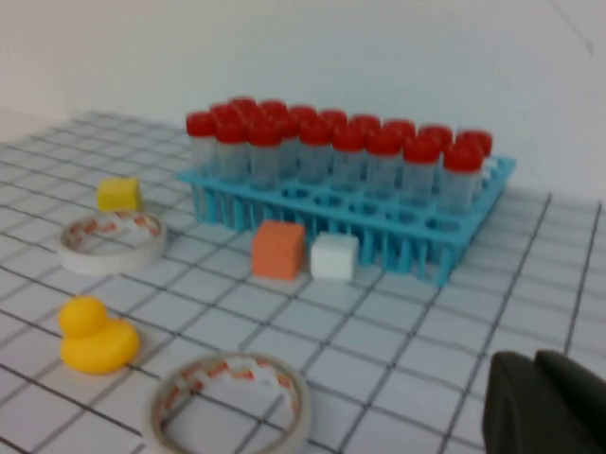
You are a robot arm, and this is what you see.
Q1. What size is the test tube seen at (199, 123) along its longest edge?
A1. 5.7 cm

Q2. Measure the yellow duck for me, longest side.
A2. 5.2 cm

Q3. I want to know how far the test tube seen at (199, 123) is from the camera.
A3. 49.5 cm

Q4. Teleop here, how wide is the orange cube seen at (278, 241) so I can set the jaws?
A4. 4.3 cm

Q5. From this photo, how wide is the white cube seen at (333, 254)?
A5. 3.7 cm

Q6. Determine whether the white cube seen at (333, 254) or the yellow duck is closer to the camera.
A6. The yellow duck

